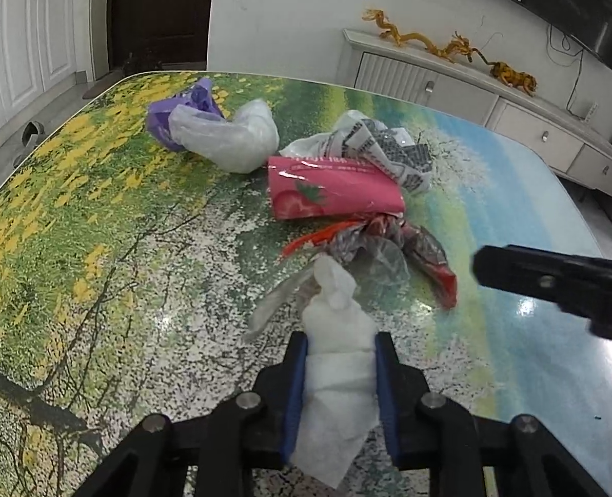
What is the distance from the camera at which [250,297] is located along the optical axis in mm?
145

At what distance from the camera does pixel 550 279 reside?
92 millimetres

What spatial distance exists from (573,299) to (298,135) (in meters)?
0.23

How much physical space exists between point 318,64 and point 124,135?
1.24m

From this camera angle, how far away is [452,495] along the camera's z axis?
4.1 cm

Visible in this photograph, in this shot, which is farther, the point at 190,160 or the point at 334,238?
the point at 190,160

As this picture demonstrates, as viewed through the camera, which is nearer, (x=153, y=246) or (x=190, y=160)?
(x=153, y=246)

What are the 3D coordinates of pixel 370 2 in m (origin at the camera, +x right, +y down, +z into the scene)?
(0.227, -1.020, 0.986)

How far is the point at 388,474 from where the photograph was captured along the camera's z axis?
0.10 metres

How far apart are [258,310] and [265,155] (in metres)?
0.10

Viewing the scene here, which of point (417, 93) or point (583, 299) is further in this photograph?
point (417, 93)

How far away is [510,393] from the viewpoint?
0.396ft

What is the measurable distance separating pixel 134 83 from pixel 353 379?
40.8 centimetres

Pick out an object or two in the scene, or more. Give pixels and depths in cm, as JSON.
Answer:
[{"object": "printed white bag", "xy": [377, 149], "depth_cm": 16.0}, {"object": "pink packet", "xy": [336, 195], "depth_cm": 15.8}, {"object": "white sideboard", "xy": [474, 93], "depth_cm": 98.7}, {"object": "crumpled white tissue", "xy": [336, 364], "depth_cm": 10.0}]

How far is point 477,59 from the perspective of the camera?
41.18 inches

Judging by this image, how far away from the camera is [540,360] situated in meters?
0.13

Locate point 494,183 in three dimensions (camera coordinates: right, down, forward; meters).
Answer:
(0.175, -0.063, 0.252)

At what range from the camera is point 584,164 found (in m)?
1.11
